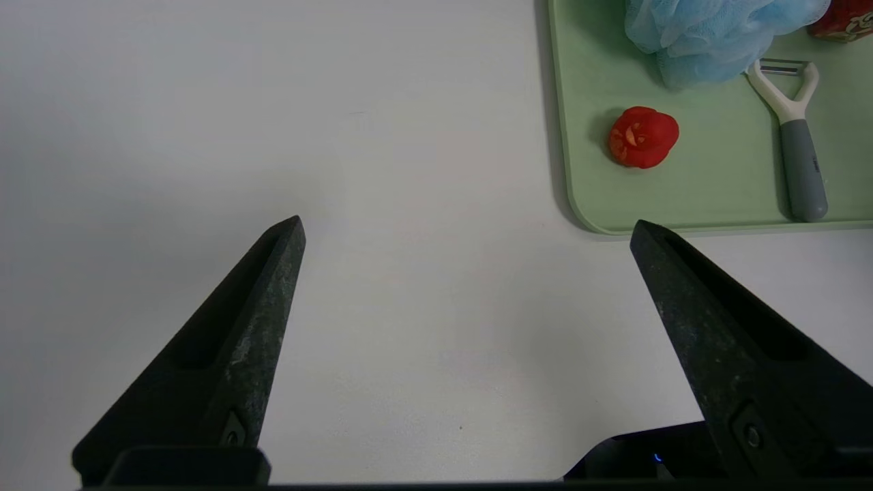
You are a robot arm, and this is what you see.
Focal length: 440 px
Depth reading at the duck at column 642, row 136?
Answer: 31.4 cm.
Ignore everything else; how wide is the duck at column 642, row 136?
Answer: 4.5 cm.
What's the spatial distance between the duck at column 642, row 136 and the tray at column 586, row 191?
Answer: 5.4 cm.
